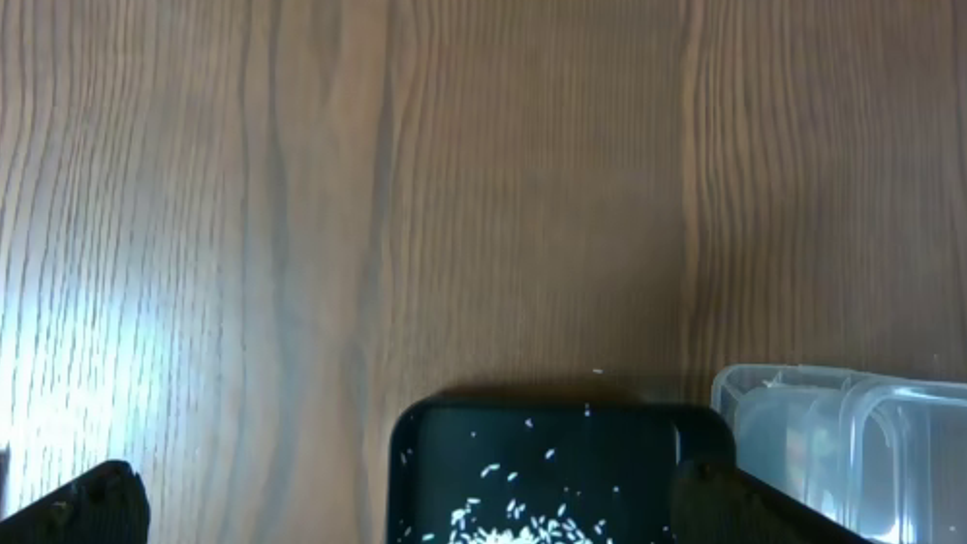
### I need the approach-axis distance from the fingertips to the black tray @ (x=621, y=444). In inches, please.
8.6

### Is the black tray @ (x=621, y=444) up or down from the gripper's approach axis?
down

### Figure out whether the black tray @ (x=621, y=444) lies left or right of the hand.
right

